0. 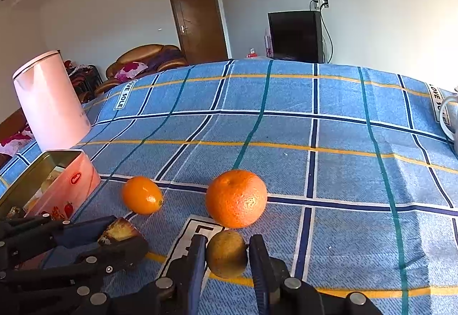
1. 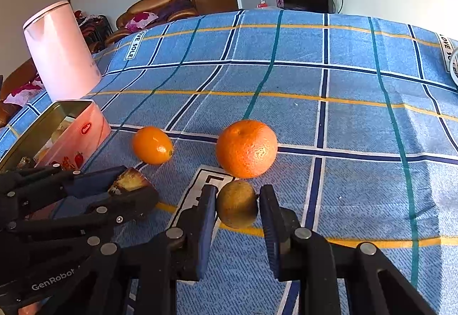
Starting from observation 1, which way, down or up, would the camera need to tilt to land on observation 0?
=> up
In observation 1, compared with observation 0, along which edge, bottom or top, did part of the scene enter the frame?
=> bottom
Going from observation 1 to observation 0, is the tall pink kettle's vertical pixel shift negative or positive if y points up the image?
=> negative
